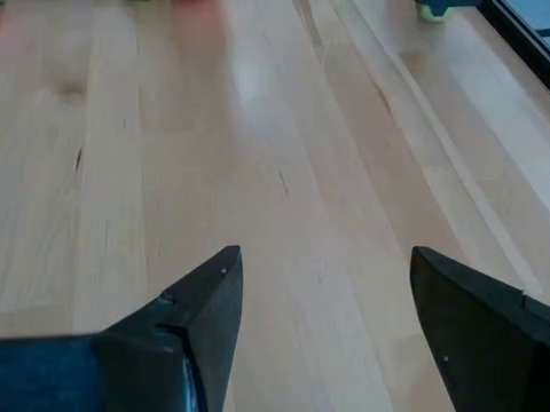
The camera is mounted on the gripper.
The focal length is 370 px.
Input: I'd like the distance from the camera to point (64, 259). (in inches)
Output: About 10.6 inches
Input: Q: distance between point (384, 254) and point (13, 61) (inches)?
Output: About 16.0 inches
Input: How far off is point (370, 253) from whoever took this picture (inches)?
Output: About 11.0 inches
